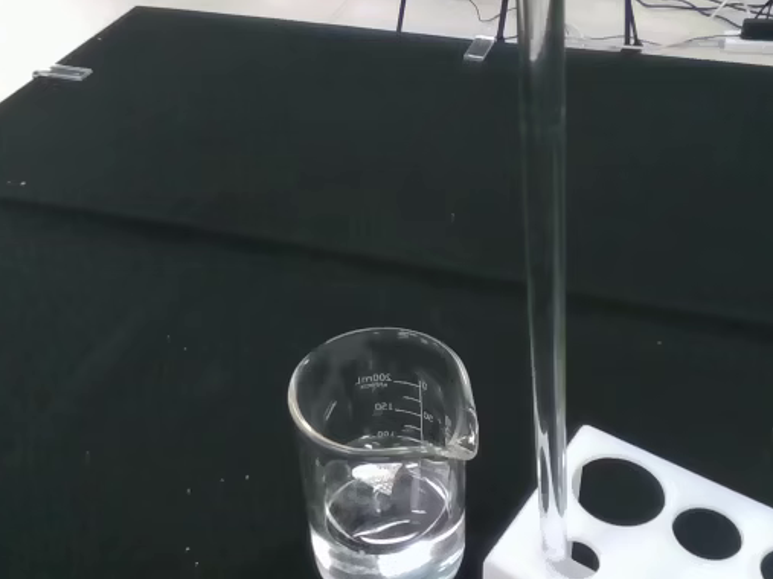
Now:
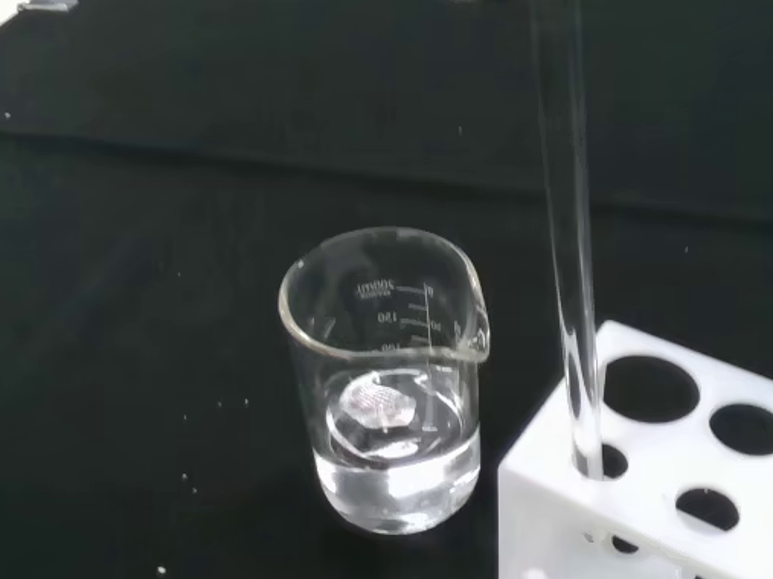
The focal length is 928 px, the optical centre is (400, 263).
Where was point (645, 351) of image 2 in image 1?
[618, 454]
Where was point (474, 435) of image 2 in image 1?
[460, 520]
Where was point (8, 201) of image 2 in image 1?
[22, 270]
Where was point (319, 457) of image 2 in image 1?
[315, 536]
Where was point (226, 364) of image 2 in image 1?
[227, 439]
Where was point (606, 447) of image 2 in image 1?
[579, 545]
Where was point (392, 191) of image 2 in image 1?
[387, 274]
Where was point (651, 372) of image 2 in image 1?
[624, 473]
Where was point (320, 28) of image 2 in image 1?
[323, 109]
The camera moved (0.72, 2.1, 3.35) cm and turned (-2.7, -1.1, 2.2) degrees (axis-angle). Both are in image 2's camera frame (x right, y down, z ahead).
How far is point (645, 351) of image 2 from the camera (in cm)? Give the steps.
In image 1: (618, 454)
Lens distortion: small
With the camera's turn undone = (618, 454) rotated by (2.7, 1.1, -2.2) degrees = (641, 401)
Disparity in y = 401 - 351 = 50 px
Pixels from centre = 401 - 263 = 138 px
Depth = (focal length × move down - pixels from centre × move ahead) / disparity = (928 × 2.1 - 138 × 3.35) / 50 = (1948.8 - 462.3) / 50 = 1486.5 / 50 = 29.7 cm
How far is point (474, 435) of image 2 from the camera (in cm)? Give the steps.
In image 1: (460, 520)
Lens distortion: small
With the camera's turn undone = (460, 520) rotated by (2.7, 1.1, -2.2) degrees = (486, 471)
Disparity in y = 471 - 435 = 36 px
Pixels from centre = 471 - 263 = 208 px
Depth = (focal length × move down - pixels from centre × move ahead) / disparity = (928 × 2.1 - 208 × 3.35) / 36 = (1948.8 - 696.8) / 36 = 1252 / 36 = 34.8 cm
